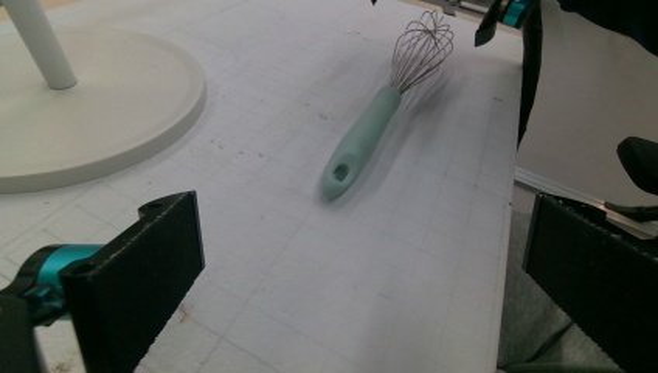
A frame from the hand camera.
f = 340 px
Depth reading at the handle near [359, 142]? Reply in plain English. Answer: Approximately 23.7 centimeters.
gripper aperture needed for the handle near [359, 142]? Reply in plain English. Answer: The handle near [359, 142]: about 2.4 centimeters.
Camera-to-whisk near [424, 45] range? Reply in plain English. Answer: Roughly 43.7 centimeters.
